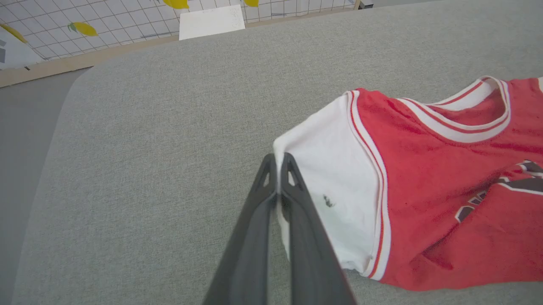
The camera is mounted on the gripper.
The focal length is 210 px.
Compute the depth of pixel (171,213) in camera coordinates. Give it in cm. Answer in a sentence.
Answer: Looking through the camera, pixel (171,213) is about 20.4cm away.
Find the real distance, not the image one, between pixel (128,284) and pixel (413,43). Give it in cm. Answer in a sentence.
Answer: The distance of pixel (128,284) from pixel (413,43) is about 44.7cm.
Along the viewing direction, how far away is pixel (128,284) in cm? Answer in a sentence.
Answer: Measured from the camera, pixel (128,284) is 18.1cm away.
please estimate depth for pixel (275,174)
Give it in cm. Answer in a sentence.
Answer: From the lens, pixel (275,174) is about 8.9cm away.
